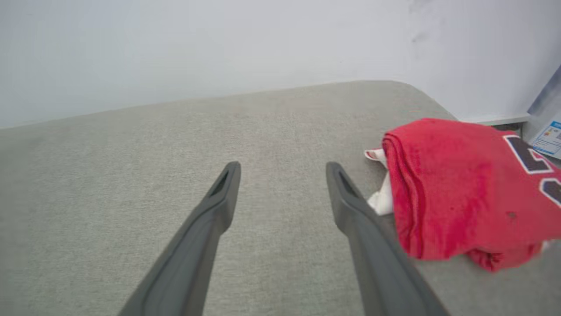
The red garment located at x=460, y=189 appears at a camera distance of 16.0 centimeters.
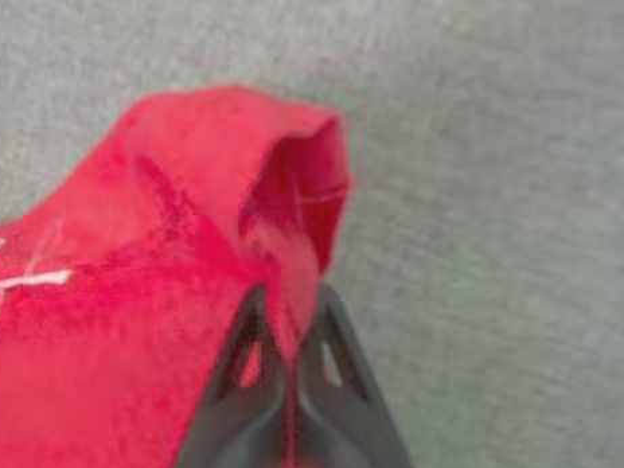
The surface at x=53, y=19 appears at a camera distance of 13.7 centimeters.
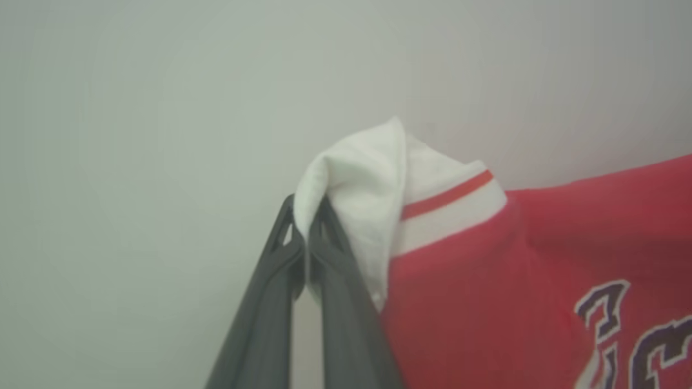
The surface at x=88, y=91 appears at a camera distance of 15.9 centimeters.
